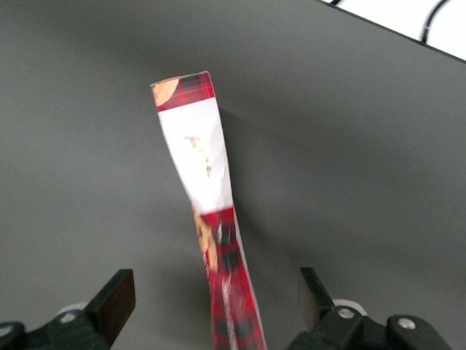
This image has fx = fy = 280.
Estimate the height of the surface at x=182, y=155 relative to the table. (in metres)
It's 0.076 meters up.

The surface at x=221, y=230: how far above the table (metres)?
Its height is 0.077 meters.

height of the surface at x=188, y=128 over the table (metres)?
Its height is 0.078 meters.

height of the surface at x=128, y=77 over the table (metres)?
Its height is 0.000 meters.

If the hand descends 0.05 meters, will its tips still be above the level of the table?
Yes.

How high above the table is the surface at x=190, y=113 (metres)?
It's 0.078 meters up.

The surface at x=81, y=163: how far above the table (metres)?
It's 0.000 meters up.

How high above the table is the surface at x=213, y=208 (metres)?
It's 0.077 meters up.

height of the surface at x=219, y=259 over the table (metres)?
It's 0.078 meters up.

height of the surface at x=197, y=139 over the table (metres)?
Its height is 0.078 meters.

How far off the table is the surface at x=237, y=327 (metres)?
Its height is 0.079 meters.

